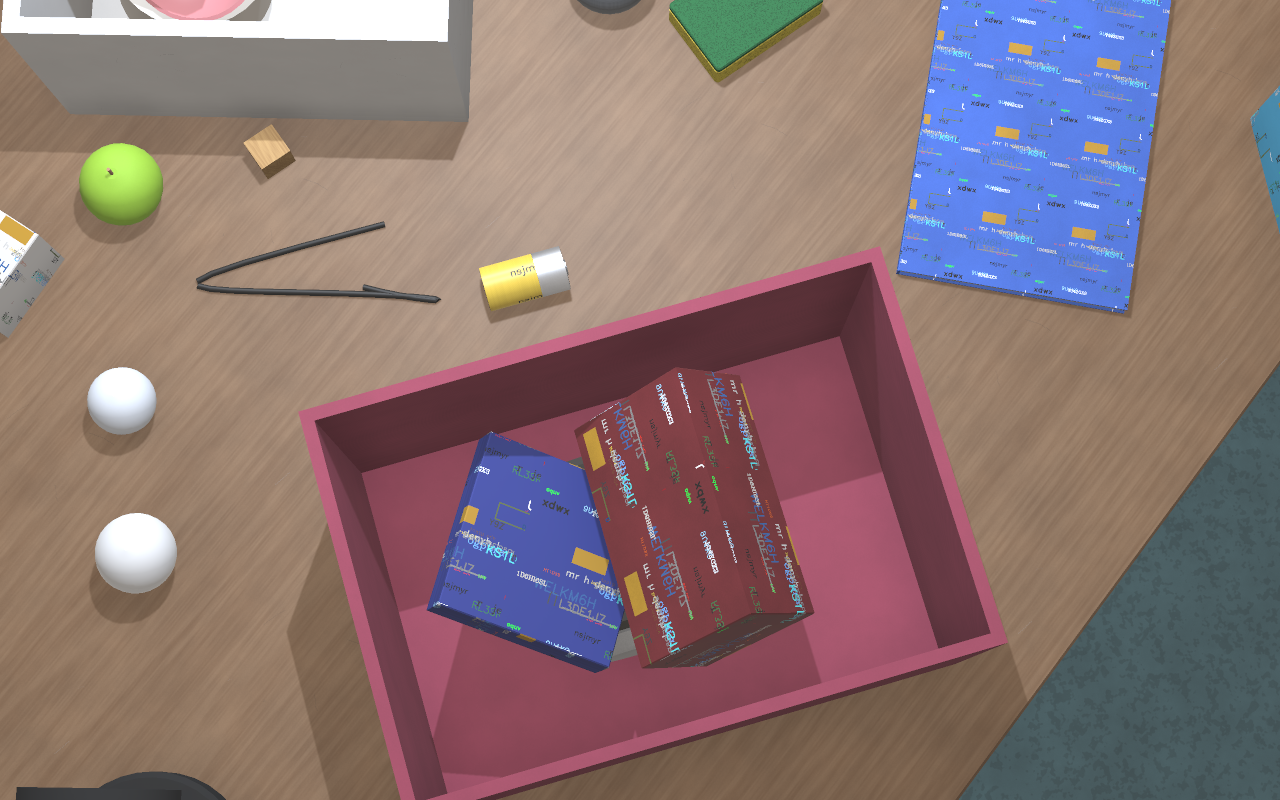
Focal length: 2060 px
Euclidean the ball at <135, 553>–the box at <530, 557> (meters):
0.3
depth to the box at <530, 557> (meters):
1.4
the ball at <135, 553> depth value (meters):
1.4
the point at <1258, 324> distance from viewpoint (meters):
1.5
measured distance the point at <141, 109> to the block at <269, 151> (meters):
0.1
camera range to the block at <269, 151> (meters):
1.5
d(the point at <738, 305>, the point at <63, 356>) (meters):
0.5
